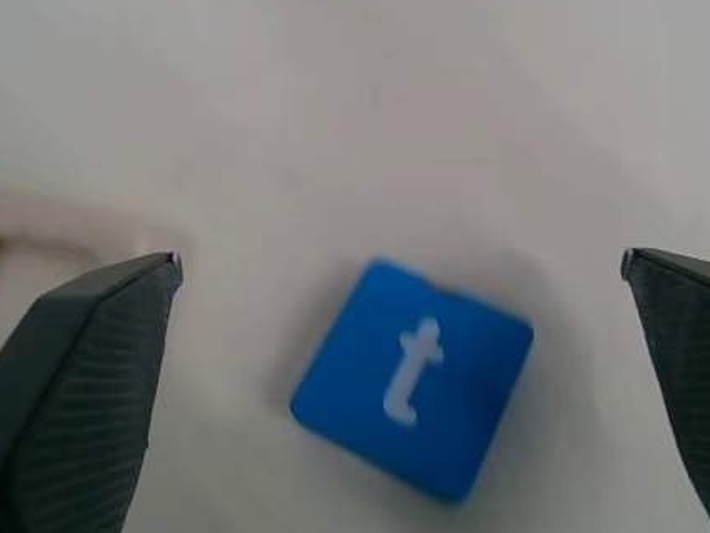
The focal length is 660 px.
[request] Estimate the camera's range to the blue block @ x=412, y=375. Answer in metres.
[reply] Maybe 0.116 m.
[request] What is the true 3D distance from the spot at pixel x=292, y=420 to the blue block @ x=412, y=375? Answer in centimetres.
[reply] About 2.6 cm, straight-line.
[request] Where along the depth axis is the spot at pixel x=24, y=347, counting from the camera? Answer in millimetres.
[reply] The depth is 70 mm.
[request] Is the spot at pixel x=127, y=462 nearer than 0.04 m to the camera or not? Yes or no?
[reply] no
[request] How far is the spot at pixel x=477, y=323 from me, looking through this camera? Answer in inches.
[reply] The spot at pixel x=477, y=323 sits about 4.7 in away.
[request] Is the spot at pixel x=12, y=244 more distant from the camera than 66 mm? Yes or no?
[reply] yes
